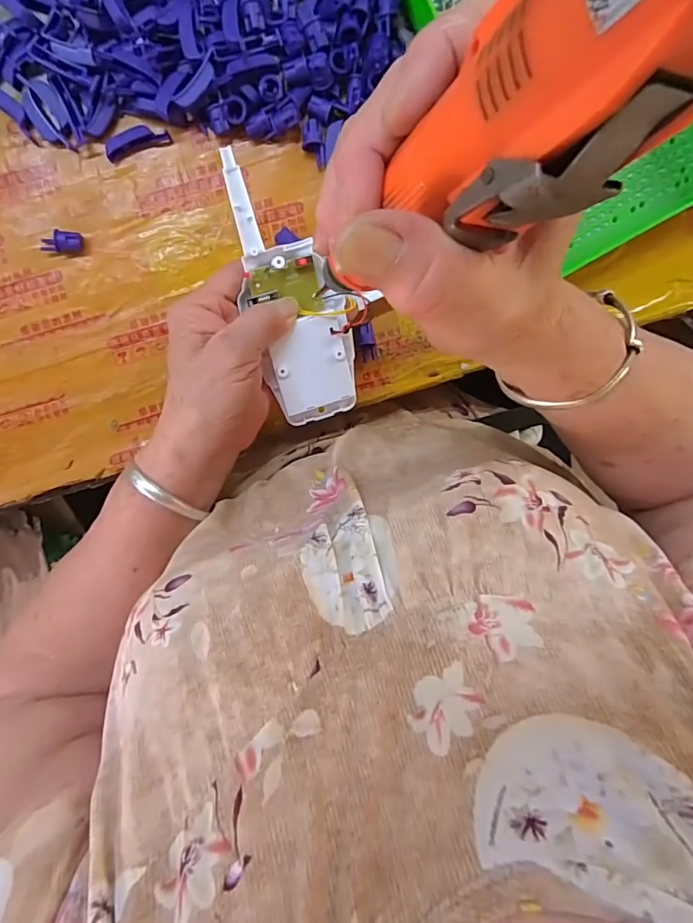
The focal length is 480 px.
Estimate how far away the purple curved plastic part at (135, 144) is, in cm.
31.7
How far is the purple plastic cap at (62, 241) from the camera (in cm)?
32.1
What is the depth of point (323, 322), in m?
0.285
